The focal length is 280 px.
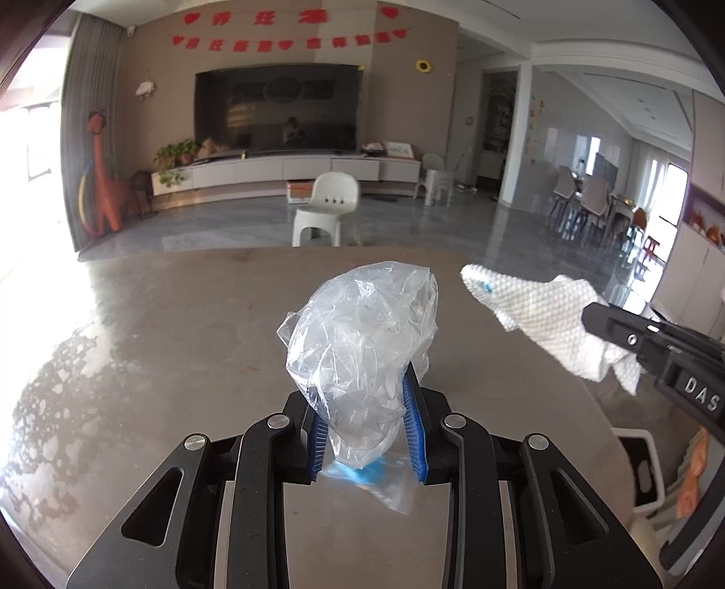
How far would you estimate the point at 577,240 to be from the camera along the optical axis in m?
2.73

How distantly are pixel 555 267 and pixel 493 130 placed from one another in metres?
3.27

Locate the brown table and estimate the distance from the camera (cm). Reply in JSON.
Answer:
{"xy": [181, 345], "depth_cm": 32.0}

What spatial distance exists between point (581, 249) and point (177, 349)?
347.8 cm

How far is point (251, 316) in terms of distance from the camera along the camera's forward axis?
1.269 ft

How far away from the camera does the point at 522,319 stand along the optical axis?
5.91 inches

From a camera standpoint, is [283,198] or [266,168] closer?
[266,168]

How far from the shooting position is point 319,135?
2276mm

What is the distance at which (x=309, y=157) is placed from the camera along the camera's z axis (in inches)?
89.48

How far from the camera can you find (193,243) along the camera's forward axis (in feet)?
5.35

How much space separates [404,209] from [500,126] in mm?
3064

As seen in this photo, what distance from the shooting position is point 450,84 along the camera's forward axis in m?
2.27

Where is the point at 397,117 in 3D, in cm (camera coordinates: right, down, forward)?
(35.0, -193.1, 240.9)

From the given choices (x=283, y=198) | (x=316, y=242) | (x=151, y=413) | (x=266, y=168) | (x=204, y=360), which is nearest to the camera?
(x=151, y=413)

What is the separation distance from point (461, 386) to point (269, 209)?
233.5cm

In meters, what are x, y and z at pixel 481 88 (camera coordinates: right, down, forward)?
(1.867, -3.406, 3.126)

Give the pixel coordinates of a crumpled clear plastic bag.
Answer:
[363,335]

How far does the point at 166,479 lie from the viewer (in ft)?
0.15

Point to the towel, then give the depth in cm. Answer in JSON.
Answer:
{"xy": [544, 313], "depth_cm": 13.5}

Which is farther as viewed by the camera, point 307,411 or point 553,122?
point 553,122
